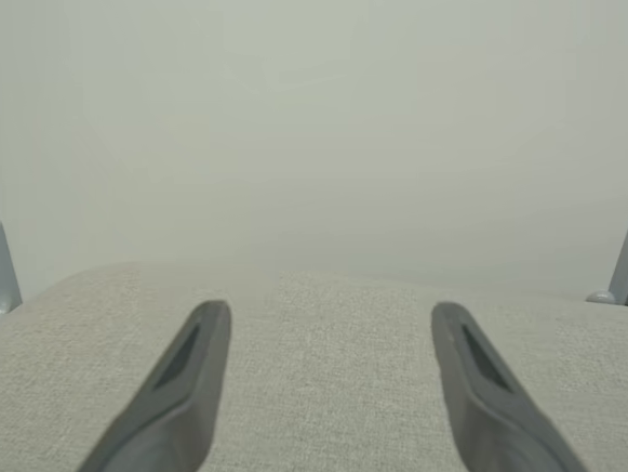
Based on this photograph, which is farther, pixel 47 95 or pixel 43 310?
pixel 47 95

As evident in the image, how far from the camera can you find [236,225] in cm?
82.1

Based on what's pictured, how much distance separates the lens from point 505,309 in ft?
1.408

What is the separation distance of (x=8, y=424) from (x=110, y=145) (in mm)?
586

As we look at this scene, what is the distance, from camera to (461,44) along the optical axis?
2.156ft

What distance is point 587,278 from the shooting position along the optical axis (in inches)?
28.70

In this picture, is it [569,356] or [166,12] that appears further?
[166,12]

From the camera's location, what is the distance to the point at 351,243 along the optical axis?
79.0cm

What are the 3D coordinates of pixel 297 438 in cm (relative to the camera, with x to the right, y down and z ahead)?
(-0.9, 11.0, 28.3)

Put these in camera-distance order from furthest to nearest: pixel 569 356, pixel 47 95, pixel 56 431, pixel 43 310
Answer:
pixel 47 95, pixel 43 310, pixel 569 356, pixel 56 431

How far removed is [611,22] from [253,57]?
0.436m

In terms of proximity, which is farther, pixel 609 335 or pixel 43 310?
pixel 43 310

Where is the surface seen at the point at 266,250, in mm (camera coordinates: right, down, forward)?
(-71, 23, 826)

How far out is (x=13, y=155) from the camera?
86.5 centimetres

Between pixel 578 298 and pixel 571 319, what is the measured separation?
1.229ft

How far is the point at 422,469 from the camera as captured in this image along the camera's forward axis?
0.858 ft

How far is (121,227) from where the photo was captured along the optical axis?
2.850 ft

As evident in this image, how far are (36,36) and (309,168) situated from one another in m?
0.420

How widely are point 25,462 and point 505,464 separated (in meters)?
0.279

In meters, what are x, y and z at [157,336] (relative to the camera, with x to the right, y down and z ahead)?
(-0.111, 0.072, 0.382)

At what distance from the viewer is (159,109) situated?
2.553 ft

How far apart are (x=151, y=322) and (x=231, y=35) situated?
17.75 inches

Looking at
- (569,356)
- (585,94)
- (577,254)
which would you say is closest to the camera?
(569,356)
